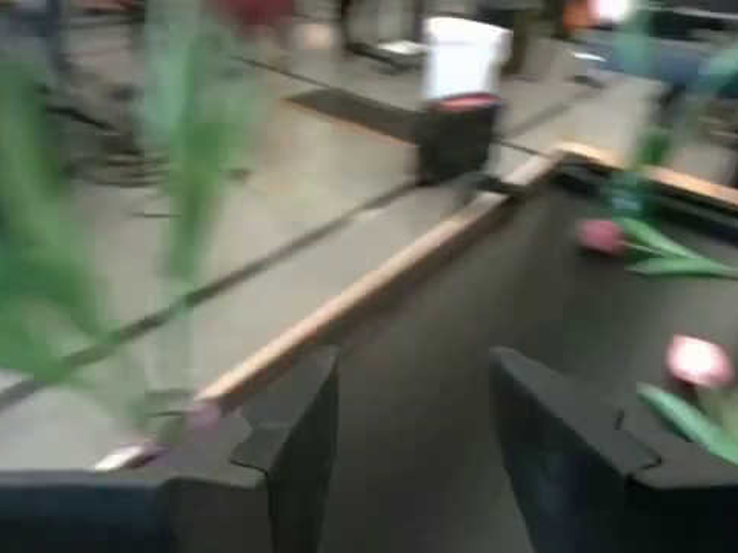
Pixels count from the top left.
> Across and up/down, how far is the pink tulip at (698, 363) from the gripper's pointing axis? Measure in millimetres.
Right by 270 mm, then down by 155 mm.
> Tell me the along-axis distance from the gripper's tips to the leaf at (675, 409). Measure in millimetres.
~242 mm.
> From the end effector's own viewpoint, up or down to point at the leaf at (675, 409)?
Down.
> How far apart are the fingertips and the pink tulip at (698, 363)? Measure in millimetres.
~417 mm.
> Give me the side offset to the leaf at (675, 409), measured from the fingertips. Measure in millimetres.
Right by 234 mm.
